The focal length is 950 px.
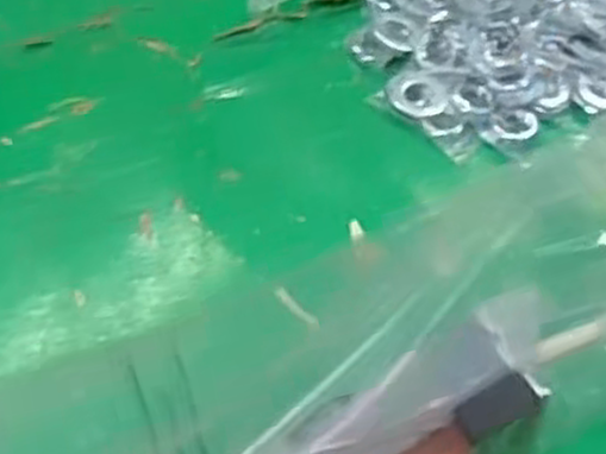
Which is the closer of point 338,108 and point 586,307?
point 586,307

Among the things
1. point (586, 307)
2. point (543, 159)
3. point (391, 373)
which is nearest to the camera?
point (391, 373)

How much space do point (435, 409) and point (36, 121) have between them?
31.2 cm

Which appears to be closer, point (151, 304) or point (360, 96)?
point (151, 304)

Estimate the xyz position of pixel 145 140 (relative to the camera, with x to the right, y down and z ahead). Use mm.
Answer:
(-97, -53, 580)

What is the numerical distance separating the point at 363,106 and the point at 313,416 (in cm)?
23.6

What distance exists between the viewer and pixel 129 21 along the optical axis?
0.634 meters

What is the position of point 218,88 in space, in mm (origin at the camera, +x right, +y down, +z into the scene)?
(-54, -89, 603)

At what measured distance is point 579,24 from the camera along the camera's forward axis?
1.934 feet

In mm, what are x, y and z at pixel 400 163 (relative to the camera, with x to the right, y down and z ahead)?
(59, -39, 568)

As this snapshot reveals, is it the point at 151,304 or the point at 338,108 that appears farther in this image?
the point at 338,108

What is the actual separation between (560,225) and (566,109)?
0.086m

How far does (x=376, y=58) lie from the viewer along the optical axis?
605mm

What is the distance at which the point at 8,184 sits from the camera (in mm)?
560

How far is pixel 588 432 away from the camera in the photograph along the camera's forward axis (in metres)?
0.477

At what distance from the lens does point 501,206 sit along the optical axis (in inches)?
21.54

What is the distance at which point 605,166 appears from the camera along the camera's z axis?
567 mm

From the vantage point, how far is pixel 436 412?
1.353ft

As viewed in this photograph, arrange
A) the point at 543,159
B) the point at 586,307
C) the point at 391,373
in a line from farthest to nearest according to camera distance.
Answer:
the point at 543,159 → the point at 586,307 → the point at 391,373

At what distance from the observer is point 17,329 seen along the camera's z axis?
19.94 inches

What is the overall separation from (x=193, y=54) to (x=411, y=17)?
0.146 m

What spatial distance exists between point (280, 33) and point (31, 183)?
18.9cm

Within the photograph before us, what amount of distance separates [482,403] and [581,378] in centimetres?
9.7
